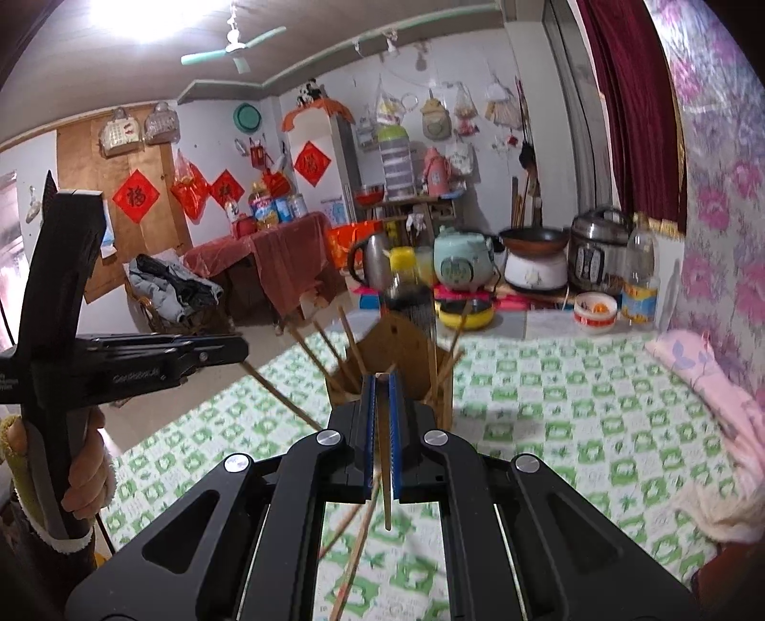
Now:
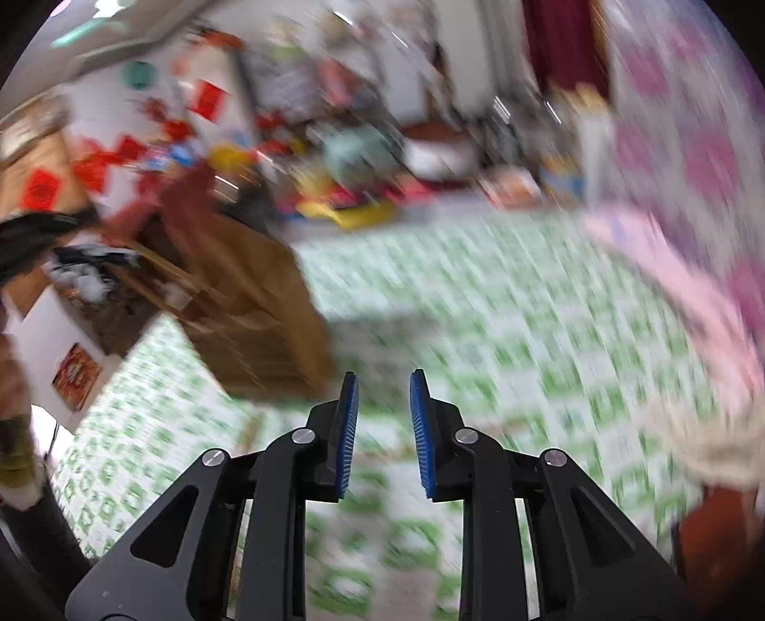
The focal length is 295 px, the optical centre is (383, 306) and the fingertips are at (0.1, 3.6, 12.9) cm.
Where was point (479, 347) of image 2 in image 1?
[567, 444]
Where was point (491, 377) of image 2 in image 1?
[575, 467]
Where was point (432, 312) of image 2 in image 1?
[529, 413]
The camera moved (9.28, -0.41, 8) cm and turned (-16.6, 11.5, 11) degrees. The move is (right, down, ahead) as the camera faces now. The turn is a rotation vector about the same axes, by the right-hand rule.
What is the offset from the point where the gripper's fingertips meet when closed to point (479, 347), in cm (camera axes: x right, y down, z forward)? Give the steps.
Match in image 1: (567, 444)
Lens distortion: too large to triangulate
Depth ≈ 30.8 cm
Right of the camera ≈ 10.5 cm
Down from the camera ≈ 4.5 cm
From the fingertips = (right, down, depth) - fingertips = (10.5, 4.5, 30.8) - (0.1, 3.6, 12.9) = (10.4, 0.9, 17.9) cm
Is that point where the fingertips would close? no
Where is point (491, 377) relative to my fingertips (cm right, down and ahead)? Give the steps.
Match in image 1: (575, 467)
Lens distortion: too large to triangulate
Depth ≈ 27.4 cm
Right of the camera ≈ 10.8 cm
Down from the camera ≈ 7.1 cm
From the fingertips = (right, down, depth) - fingertips = (10.8, 7.1, 27.4) - (0.1, 3.6, 12.9) = (10.7, 3.5, 14.5) cm
Is that point where the fingertips would close? no
